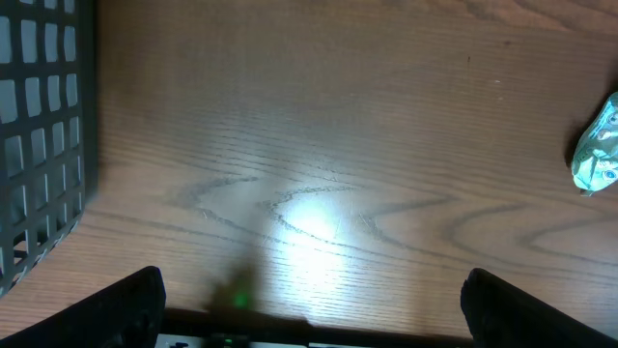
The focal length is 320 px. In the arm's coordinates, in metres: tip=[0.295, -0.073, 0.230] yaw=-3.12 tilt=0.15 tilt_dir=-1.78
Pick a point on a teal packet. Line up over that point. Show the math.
Teal packet: pixel (595, 159)
Going straight down, the gripper lands at: (302, 135)
Offset right in the image: about 0.282 m
Offset up in the image: about -0.013 m
Image right, in the arm's axes = (cos(yaw), sin(yaw)) = (cos(-3.12), sin(-3.12)) = (-1.000, -0.022)
Image up, in the arm's axes = (-sin(yaw), cos(yaw)) = (0.022, -1.000)
Move = offset right * image right + offset up * image up = 0.282 * (-1.000, -0.022) + (-0.013) * (0.022, -1.000) = (-0.282, 0.007) m
Goal = tip + move = (0.295, -0.073) + (-0.282, 0.007) = (0.013, -0.066) m
Length of the move = sqrt((-0.282)^2 + 0.007^2) = 0.282 m
Already lined up (within 0.02 m)? 0.282 >= 0.02, so no
